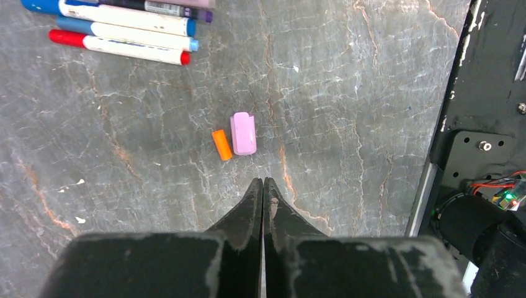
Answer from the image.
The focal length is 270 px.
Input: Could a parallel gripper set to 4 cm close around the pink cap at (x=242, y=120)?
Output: yes
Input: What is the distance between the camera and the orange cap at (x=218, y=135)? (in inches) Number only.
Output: 10.7
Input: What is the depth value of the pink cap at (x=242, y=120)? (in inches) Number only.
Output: 10.2
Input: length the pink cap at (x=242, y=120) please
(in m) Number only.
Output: 0.042
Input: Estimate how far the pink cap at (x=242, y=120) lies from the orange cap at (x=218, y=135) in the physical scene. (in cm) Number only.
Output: 3.1
